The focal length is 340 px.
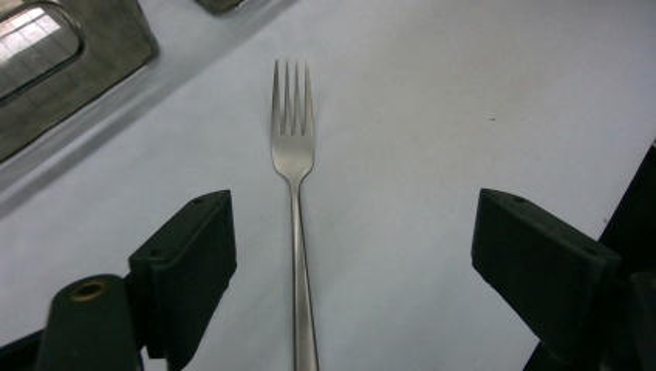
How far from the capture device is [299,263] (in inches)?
6.74

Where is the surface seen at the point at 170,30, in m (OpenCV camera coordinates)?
(-0.096, -0.095, 0.203)

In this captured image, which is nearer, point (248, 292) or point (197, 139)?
point (248, 292)

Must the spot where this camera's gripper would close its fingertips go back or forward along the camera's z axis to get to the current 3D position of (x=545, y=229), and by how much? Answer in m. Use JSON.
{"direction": "back", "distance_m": 0.040}

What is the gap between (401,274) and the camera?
177 mm

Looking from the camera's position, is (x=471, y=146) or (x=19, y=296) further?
(x=471, y=146)

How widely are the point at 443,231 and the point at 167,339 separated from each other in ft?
0.507

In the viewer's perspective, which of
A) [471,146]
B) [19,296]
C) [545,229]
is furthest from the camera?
[471,146]

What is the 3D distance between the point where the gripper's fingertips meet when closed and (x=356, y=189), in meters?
0.075

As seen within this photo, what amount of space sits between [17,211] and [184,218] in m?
0.141

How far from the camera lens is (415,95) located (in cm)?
21.2

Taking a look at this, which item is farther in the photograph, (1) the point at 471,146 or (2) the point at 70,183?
(1) the point at 471,146

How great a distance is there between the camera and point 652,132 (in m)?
0.229

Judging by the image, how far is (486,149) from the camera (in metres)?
0.207

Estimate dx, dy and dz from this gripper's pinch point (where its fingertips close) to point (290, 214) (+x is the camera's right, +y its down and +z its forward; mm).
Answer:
(-30, 8, 65)

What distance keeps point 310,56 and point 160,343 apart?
0.185 meters

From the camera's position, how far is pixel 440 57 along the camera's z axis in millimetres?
224

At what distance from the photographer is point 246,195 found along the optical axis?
0.587 feet

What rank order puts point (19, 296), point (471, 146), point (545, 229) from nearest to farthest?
point (545, 229) → point (19, 296) → point (471, 146)

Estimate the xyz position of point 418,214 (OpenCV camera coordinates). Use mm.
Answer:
(51, 16, 188)

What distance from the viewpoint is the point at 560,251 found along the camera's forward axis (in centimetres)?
6.9

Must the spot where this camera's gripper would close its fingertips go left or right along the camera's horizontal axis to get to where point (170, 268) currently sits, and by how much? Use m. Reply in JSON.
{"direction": "left", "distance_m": 0.040}

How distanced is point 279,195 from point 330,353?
0.083 metres

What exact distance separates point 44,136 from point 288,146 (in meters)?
0.126

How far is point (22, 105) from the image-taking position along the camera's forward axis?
0.152 metres

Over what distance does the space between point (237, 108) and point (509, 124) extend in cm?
17.0

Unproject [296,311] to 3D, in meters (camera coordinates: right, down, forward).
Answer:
(-0.016, 0.062, 0.164)
